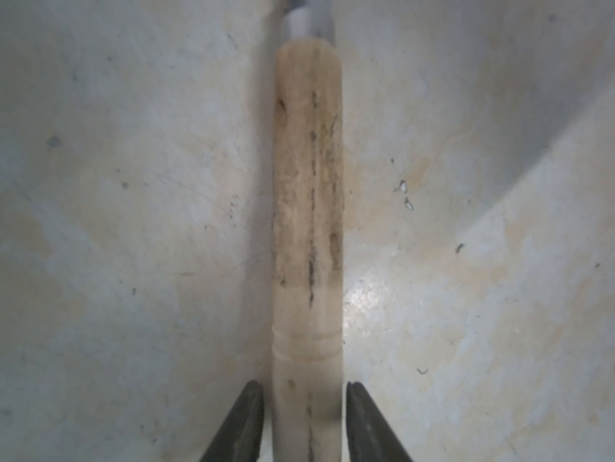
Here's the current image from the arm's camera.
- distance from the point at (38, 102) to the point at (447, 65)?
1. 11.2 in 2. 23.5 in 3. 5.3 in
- 3. 5.3 in
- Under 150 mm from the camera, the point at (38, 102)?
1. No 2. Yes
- 2. Yes
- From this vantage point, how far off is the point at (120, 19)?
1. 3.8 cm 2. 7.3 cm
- 2. 7.3 cm
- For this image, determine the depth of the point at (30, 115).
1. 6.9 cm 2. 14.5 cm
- 1. 6.9 cm
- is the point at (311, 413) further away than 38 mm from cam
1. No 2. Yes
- 2. Yes
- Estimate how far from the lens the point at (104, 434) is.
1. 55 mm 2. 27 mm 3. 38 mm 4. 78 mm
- 4. 78 mm
